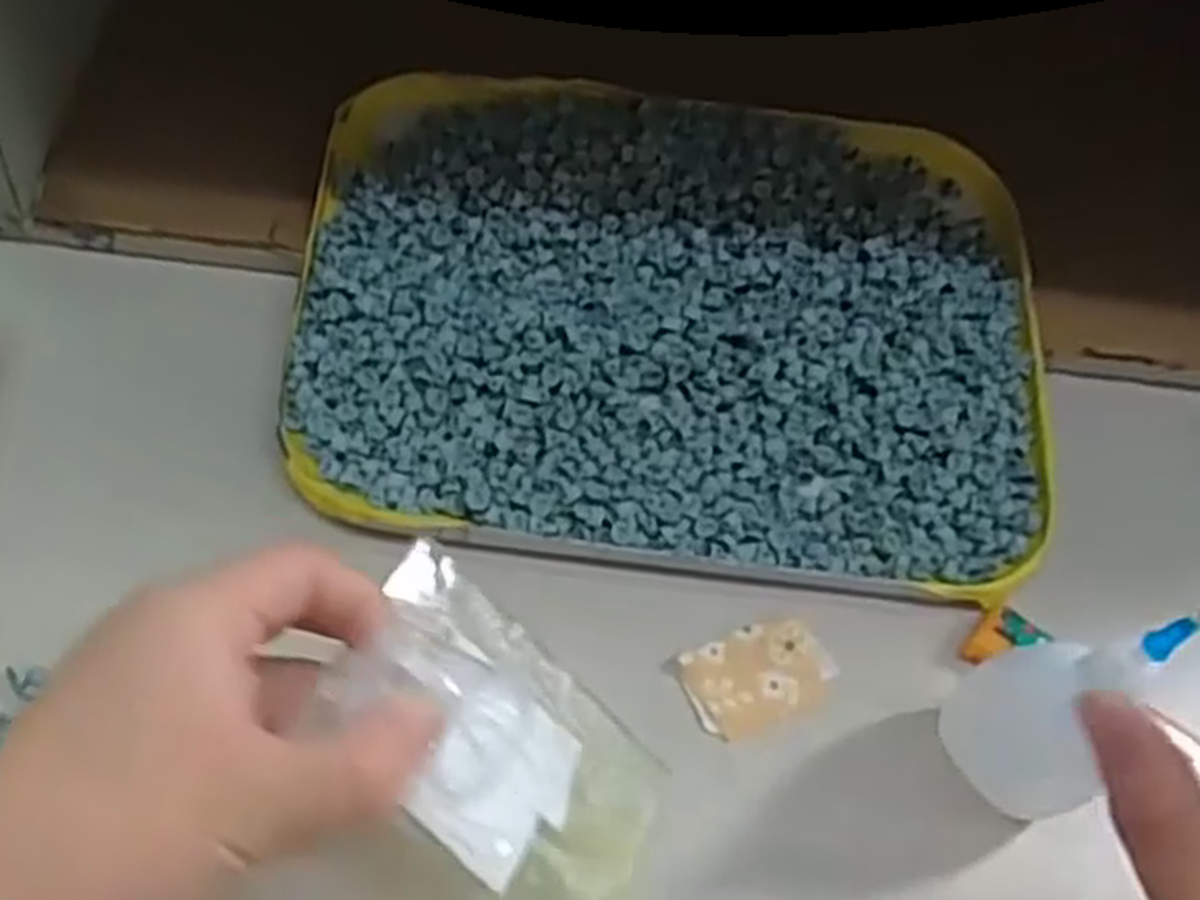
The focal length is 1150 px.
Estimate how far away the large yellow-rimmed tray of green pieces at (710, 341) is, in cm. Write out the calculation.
Endpoints: (297, 303), (1047, 399)
Actual span ≈ 28.5 cm
Span in the image = √((1047 − 297)² + (399 − 303)²) = 756 px
Depth = focal length × actual span ÷ span in the image = 1150 × 28.5 ÷ 756 = 43.4 cm
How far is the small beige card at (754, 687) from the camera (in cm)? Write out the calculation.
Endpoints: (690, 707), (822, 643)
Actual span ≈ 4.7 cm
Span in the image = √((822 − 690)² + (707 − 643)²) = 147 px
Depth = focal length × actual span ÷ span in the image = 1150 × 4.7 ÷ 147 = 36.8 cm
